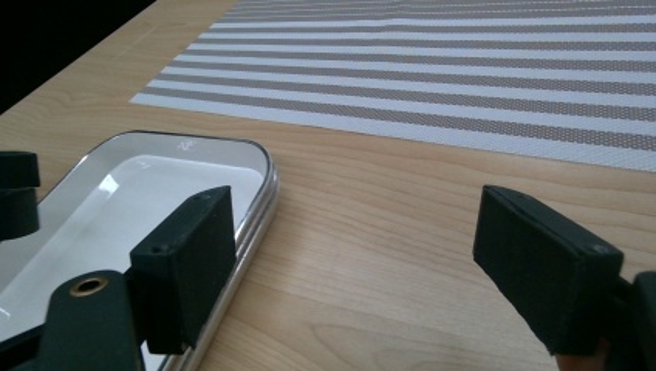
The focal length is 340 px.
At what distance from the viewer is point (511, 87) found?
8.76 inches

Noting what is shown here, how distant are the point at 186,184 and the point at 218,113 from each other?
0.272 feet

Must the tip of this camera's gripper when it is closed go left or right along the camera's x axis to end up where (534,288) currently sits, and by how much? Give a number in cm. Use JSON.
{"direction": "right", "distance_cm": 3.6}

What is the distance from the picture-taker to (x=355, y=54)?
11.41 inches

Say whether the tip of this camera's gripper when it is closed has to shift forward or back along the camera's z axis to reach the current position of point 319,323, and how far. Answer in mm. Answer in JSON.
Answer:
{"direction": "forward", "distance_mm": 44}

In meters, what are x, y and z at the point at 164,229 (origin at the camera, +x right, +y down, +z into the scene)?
(-0.036, 0.010, 0.074)

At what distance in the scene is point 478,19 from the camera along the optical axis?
282 mm

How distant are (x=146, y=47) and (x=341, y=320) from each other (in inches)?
16.25

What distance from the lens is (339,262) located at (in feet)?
0.568

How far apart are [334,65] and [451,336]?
8.88 inches

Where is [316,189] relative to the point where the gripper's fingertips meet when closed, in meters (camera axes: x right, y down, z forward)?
(-0.016, -0.004, 0.095)

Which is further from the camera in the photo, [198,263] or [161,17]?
[161,17]

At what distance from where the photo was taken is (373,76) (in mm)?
265

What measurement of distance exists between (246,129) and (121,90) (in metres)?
0.188

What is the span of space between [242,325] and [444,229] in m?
0.112

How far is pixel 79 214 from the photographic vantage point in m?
0.232

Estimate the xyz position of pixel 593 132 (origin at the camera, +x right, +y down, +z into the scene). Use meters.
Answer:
(0.149, -0.030, 0.186)

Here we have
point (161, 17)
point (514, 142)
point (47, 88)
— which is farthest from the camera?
point (161, 17)

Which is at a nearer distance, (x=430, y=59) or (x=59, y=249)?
(x=59, y=249)

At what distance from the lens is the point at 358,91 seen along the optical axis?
25.7 cm

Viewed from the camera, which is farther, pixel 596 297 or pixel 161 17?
pixel 161 17

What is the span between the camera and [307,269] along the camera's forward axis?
175mm

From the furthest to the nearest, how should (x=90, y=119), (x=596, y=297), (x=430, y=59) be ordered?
(x=90, y=119)
(x=430, y=59)
(x=596, y=297)

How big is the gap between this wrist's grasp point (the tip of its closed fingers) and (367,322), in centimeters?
6.9

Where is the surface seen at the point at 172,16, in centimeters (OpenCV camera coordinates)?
(-21.1, -23.0, 45.5)

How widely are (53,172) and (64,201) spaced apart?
85mm

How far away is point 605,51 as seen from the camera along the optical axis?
0.223 meters
